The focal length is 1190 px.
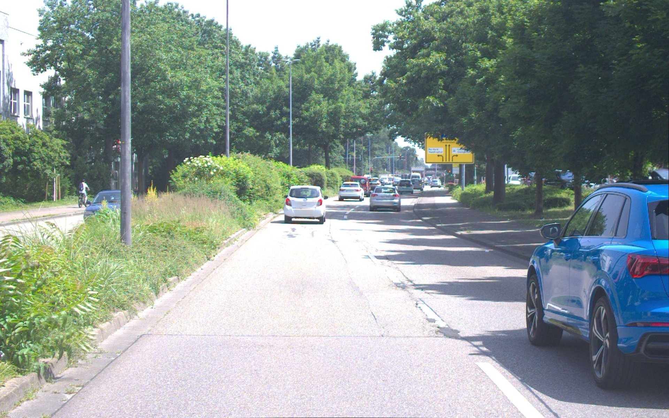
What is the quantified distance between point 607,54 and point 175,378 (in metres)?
20.7

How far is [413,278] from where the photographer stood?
21345 millimetres

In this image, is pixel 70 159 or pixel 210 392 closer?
pixel 210 392

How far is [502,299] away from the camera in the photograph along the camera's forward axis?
57.9 ft

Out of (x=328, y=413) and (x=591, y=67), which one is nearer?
(x=328, y=413)

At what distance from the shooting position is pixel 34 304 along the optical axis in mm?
9142

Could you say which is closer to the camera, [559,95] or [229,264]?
[229,264]

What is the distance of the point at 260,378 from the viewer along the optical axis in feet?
31.9

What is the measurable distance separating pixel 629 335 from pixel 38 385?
4277mm

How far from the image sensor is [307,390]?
9.12 meters

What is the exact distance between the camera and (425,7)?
194ft

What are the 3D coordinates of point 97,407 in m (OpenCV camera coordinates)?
(-1.68, 1.44, 8.54)

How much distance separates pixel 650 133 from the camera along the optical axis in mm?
26438

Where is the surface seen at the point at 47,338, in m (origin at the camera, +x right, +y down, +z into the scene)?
(-2.16, 1.01, 9.06)

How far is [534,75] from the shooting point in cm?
2864

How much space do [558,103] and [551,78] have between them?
1136mm

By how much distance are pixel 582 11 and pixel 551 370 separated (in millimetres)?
18657

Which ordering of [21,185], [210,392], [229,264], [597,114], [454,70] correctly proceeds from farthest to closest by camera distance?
[21,185]
[454,70]
[597,114]
[229,264]
[210,392]

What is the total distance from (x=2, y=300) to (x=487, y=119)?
125 feet

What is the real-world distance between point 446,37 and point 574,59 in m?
27.0

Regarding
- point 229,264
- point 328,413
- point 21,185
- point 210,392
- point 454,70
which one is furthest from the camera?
point 21,185

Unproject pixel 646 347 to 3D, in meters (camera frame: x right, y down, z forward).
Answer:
(2.17, 0.98, 8.24)

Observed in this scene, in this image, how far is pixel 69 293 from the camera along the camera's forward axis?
11091 mm
